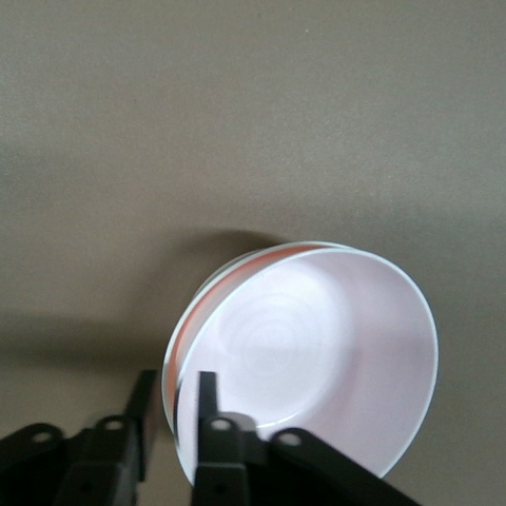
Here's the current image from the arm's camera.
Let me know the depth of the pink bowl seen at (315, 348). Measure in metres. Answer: 0.193m
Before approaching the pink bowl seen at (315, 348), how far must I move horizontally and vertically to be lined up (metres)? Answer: right 0.063m, then up 0.017m
